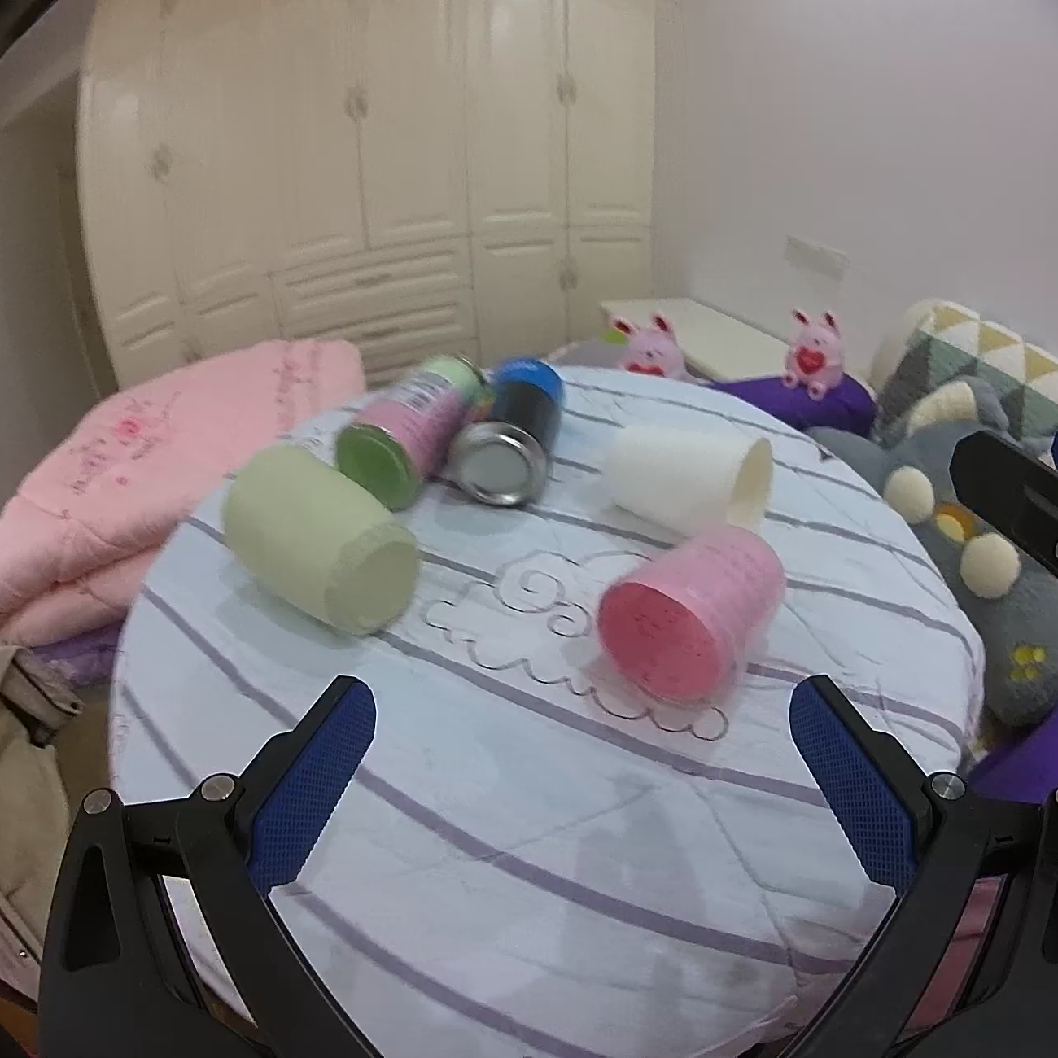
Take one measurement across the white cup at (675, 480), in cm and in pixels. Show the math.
True size ≈ 10.4 cm
Edge pixels: (603, 477), (771, 486)
Apparent size = √((771 − 603)² + (486 − 477)²) = 168 px
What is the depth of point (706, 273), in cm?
166.4
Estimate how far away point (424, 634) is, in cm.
24.2
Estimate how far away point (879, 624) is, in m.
0.239
